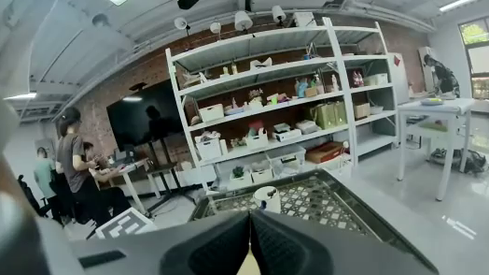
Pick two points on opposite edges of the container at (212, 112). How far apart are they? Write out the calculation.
Physical size ≈ 24.5 cm
Edge pixels: (200, 116), (223, 110)
Apparent size = √((223 - 200)² + (116 - 110)²) = 24 px
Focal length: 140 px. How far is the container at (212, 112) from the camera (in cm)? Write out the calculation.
Distance from the camera = focal length · physical size / apparent size = 140 · 24.5 / 24 = 142.9 cm
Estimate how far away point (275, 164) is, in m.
1.540
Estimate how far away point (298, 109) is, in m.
2.036
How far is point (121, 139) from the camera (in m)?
1.621
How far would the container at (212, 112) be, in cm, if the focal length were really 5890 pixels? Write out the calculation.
Distance from the camera = focal length · physical size / apparent size = 5890 · 24.5 / 24 = 6012.7 cm
